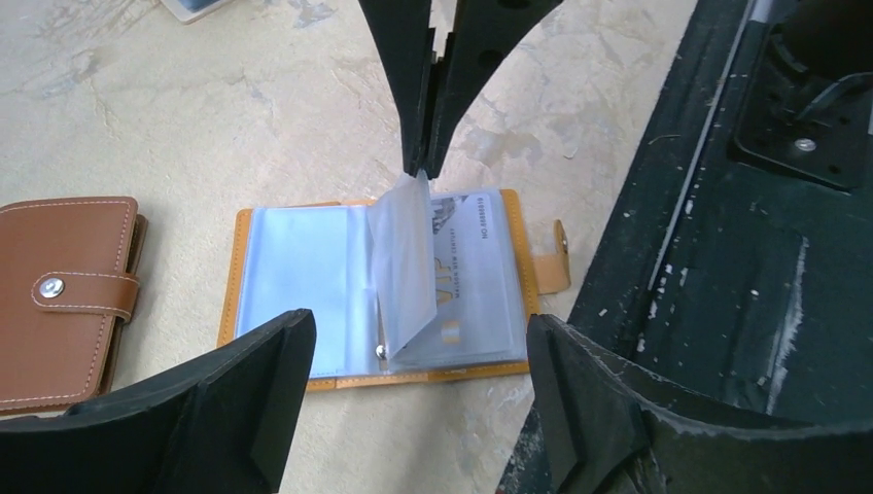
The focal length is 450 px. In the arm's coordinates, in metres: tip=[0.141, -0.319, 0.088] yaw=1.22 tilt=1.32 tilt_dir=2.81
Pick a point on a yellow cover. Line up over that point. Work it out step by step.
Yellow cover: pixel (553, 277)
Spot straight below the gripper: (430, 366)
Error right in the picture ~ 0.064 m
Error up in the picture ~ 0.050 m
Picture right, in the arm's axes = (cos(yaw), sin(yaw)) = (cos(1.22), sin(1.22)) = (0.344, 0.939)
Picture up, in the arm's axes = (-sin(yaw), cos(yaw)) = (-0.939, 0.344)
Move = error right * picture right + error up * picture up = 0.064 * (0.344, 0.939) + 0.050 * (-0.939, 0.344) = (-0.025, 0.077) m
Target = tip + move = (0.141, -0.319) + (-0.025, 0.077) = (0.116, -0.242) m
Distance to move = sqrt((-0.025)**2 + 0.077**2) = 0.081 m
Lined up before the move (within 0.02 m)? 0.081 >= 0.02, so no
